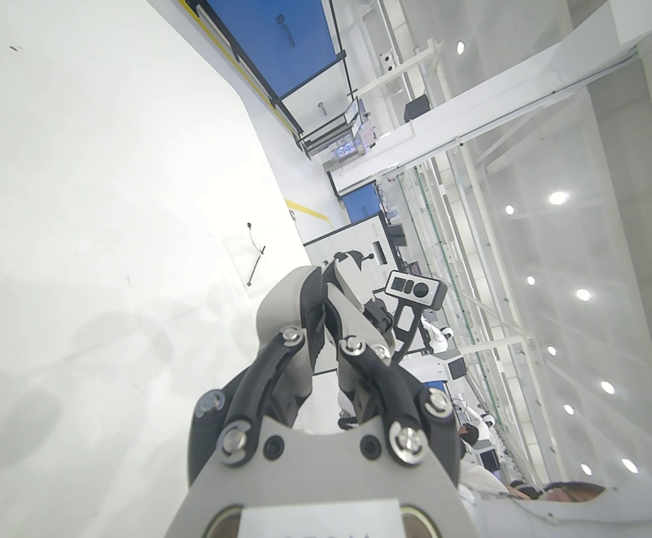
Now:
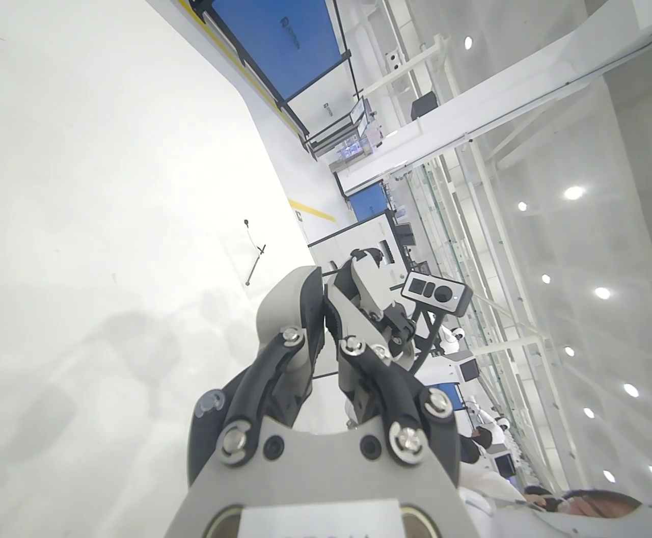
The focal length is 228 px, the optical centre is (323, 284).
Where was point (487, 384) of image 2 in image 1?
[474, 382]
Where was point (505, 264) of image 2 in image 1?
[492, 266]
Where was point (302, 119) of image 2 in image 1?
[296, 118]
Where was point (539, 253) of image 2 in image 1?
[524, 256]
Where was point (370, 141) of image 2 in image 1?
[364, 142]
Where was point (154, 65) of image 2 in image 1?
[159, 69]
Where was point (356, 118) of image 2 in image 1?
[350, 118]
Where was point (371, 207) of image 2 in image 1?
[364, 207]
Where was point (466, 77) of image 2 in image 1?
[458, 81]
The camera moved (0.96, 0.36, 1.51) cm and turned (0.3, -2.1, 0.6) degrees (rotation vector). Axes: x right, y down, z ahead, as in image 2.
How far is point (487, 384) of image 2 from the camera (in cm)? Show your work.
Same point in image 1: (474, 382)
Lens distortion: small
Without the rotation = (474, 382) rotated by (-0.3, 2.1, -0.6) degrees = (488, 384)
Disparity in x = 488 - 487 = 1 px, too small to triangulate
Depth ≈ 447.5 cm
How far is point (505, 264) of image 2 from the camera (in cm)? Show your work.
Same point in image 1: (492, 266)
Lens distortion: small
Without the rotation = (492, 266) rotated by (-0.3, 2.1, -0.6) degrees = (505, 265)
Disparity in y = 265 - 264 = 1 px, too small to triangulate
Depth ≈ 402.1 cm
